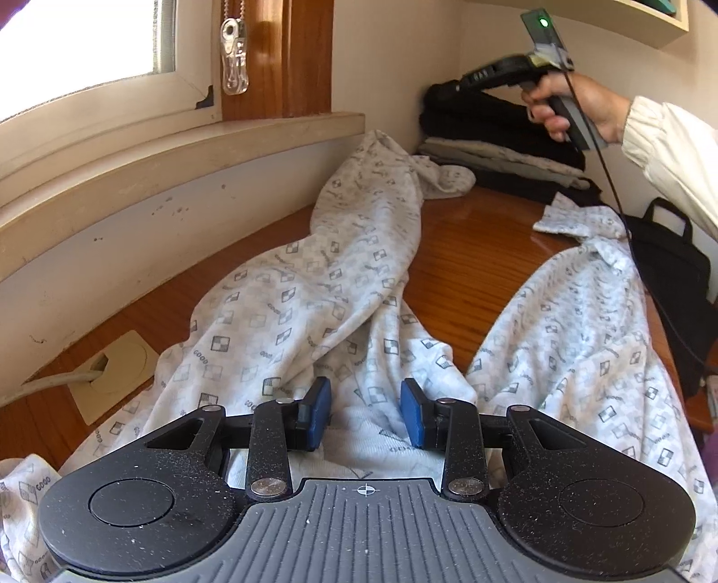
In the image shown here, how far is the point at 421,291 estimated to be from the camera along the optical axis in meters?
0.252

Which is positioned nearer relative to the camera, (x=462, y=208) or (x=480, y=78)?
(x=480, y=78)

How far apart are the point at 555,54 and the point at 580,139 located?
0.108m

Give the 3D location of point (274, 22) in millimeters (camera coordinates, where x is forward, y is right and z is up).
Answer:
(241, -93, 285)

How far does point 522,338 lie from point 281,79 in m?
0.320

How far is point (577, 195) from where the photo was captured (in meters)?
0.484

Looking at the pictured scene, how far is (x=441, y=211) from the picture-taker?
0.394 m

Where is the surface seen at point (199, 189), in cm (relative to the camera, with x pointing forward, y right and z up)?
(25.3, -14.3, 9.8)

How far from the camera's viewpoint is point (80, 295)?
0.587 feet

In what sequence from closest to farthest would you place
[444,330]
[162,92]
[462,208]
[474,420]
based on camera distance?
[474,420] < [444,330] < [162,92] < [462,208]

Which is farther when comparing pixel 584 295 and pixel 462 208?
pixel 462 208

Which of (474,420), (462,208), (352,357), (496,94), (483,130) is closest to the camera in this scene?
(474,420)

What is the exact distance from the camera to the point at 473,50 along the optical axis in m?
0.652

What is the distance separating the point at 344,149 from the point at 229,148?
228 millimetres

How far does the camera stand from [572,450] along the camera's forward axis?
0.068 m

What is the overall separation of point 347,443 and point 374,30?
20.60 inches

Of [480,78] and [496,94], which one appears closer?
[480,78]

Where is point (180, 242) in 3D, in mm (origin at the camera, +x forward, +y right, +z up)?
(254, -159, 52)

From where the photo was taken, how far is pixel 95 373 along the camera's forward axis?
16.0 cm

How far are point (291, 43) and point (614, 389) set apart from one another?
393 mm

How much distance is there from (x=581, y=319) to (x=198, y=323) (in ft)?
0.892

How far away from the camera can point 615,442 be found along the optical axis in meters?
0.124

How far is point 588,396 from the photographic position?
14.8 centimetres
